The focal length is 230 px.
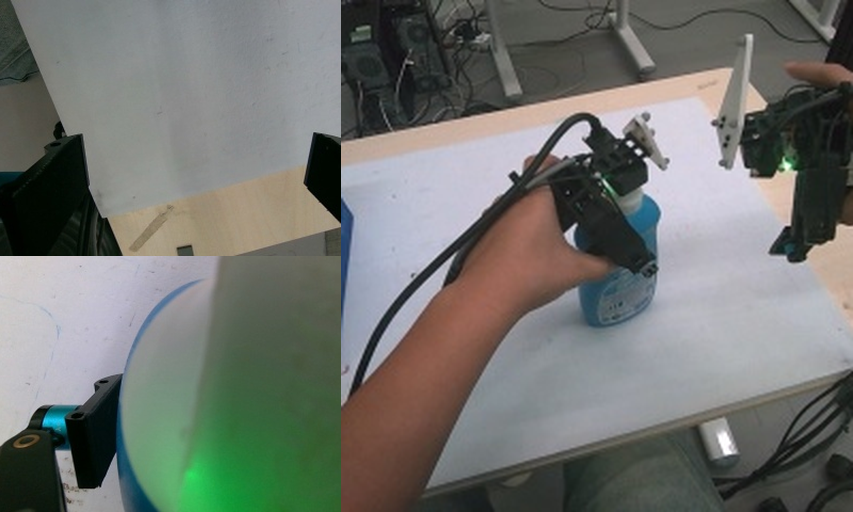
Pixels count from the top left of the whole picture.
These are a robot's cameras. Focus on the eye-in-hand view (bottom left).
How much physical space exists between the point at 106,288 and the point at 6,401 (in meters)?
0.146

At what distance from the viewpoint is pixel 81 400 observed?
222mm

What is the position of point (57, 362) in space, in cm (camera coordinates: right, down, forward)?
(-11.0, -2.1, 23.0)

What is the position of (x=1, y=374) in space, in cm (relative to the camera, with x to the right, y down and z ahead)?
(-16.4, -1.0, 23.4)

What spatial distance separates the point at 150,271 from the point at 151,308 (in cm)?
4.1

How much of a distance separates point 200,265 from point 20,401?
221 millimetres

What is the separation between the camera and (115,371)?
0.224 meters

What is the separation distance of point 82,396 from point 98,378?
0.022 m

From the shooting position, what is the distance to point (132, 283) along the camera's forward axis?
0.772 feet

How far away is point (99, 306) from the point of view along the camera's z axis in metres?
0.235

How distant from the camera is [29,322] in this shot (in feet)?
0.787

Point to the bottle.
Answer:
(279, 389)

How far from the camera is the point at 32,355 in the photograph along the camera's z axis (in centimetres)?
23.4

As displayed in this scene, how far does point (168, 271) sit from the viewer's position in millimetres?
234

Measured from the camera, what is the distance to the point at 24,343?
237 mm
